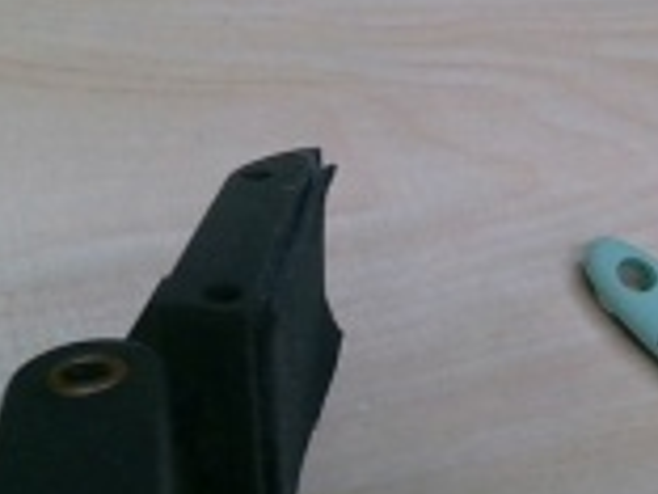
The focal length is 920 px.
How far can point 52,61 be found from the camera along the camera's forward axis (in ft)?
0.529

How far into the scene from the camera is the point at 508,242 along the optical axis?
0.514ft

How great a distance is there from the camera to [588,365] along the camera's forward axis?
0.147 m

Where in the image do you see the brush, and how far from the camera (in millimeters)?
(630,289), 154 millimeters

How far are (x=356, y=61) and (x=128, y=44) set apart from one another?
0.041m

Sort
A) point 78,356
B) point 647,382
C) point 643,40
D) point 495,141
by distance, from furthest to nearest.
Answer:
point 643,40, point 495,141, point 647,382, point 78,356

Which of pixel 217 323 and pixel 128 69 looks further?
pixel 128 69

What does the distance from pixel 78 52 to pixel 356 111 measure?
0.161ft

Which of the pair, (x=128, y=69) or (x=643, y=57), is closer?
(x=128, y=69)

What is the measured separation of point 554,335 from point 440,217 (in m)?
0.028

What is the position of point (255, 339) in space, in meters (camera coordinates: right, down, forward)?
(-0.006, 0.008, 0.078)

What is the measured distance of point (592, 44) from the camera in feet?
0.609

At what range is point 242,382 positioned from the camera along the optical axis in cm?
7.8

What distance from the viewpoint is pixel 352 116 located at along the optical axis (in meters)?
0.166

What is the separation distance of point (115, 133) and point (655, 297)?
0.094 meters

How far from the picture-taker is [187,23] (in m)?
0.171

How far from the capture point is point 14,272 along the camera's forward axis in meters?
0.141

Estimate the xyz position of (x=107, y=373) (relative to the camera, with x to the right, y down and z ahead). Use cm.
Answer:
(-1.7, 1.0, 7.6)
